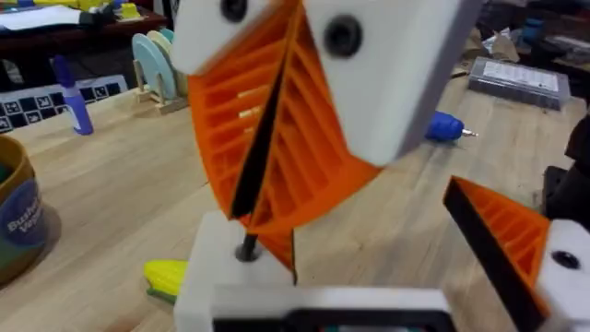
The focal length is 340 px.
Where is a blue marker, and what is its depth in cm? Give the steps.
Position in the image: (72, 97)
Edge pixels: (58, 56), (86, 135)
Size in pixels = √((86 − 58)² + (135 − 56)²) = 84 px
Physical size ≈ 11.8 cm
Depth = focal length × physical size ÷ size in pixels = 340 × 11.8 ÷ 84 = 47.8 cm
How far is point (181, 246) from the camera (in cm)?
35.9
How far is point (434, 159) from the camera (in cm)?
52.6
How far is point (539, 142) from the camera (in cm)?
59.2
